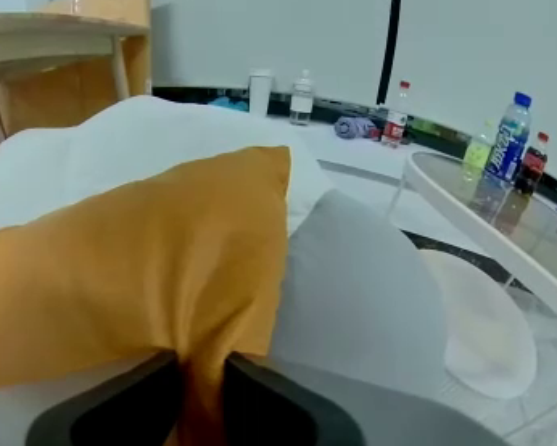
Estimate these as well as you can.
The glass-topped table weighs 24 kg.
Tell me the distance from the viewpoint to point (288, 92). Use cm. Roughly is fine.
Point (288, 92) sits about 97 centimetres away.
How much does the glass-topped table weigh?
The glass-topped table weighs 24 kg.
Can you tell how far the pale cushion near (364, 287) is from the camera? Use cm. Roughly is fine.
Somewhere near 24 centimetres.
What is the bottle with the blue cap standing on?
The glass-topped table
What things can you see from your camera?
I can see an orange-yellow cushion, white and grey cushions, several bottles, a white cup-like container, a rolled purple-grey cloth and tables.
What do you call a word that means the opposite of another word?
An antonym
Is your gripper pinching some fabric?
Yes, my gripper is pinching fabric between its black fingers.
